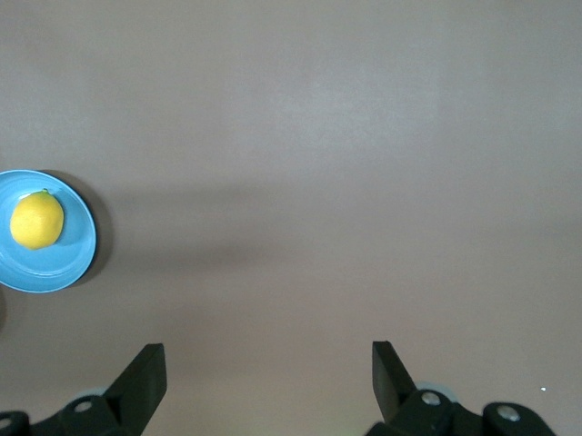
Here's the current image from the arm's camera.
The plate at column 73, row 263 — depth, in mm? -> 569mm.
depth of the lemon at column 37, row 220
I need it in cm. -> The camera is 50.7cm from the lemon at column 37, row 220.
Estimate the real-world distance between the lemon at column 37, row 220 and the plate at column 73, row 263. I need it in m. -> Approximately 0.095m.
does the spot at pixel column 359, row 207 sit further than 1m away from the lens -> no
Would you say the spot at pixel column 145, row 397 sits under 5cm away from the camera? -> no
